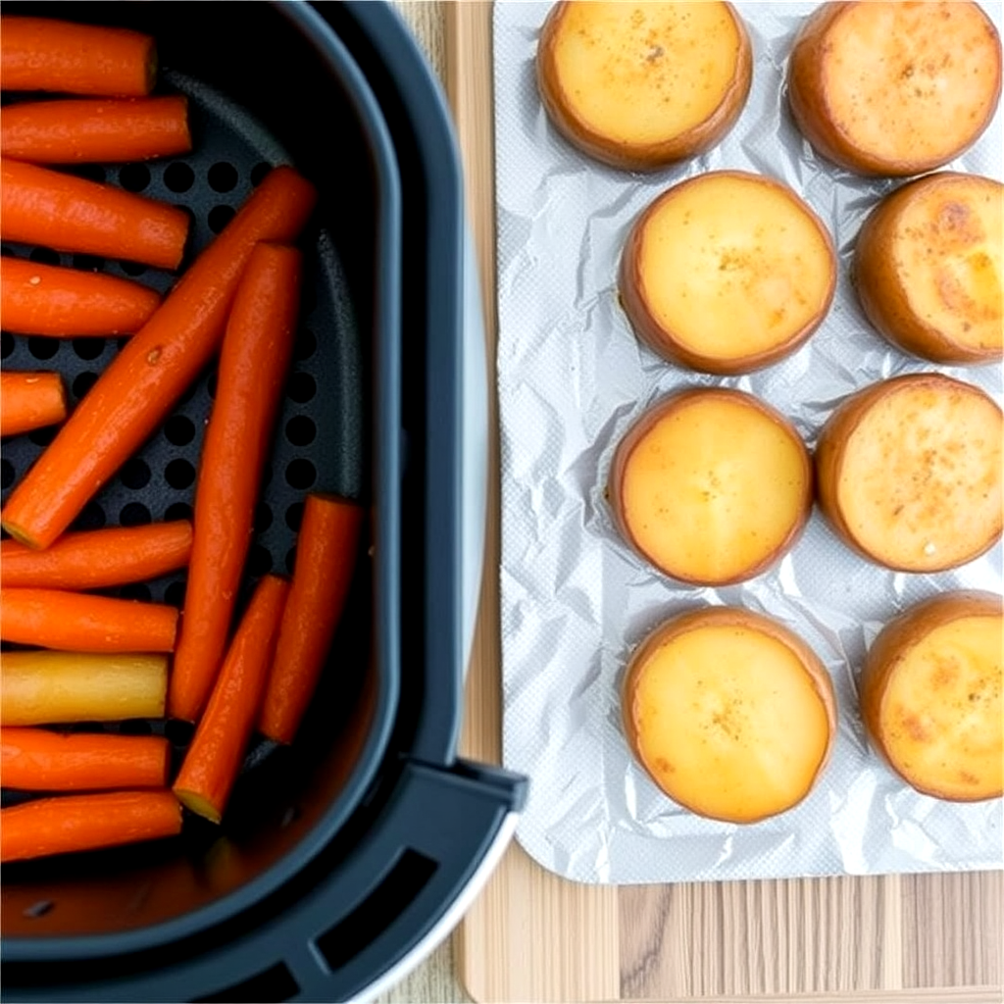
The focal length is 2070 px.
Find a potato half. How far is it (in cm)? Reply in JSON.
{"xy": [727, 274], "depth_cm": 56.4}
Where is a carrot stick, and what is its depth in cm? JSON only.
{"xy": [232, 465], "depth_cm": 55.9}
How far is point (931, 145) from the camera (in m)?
0.57
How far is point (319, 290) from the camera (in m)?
0.58
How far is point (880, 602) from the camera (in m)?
0.59
